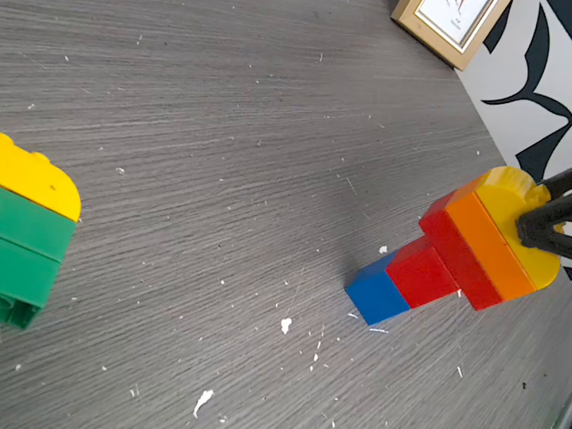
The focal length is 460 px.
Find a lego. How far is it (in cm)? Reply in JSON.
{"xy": [416, 270], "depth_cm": 29.6}
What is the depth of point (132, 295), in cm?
23.6
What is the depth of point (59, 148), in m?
0.243
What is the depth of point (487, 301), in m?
0.274
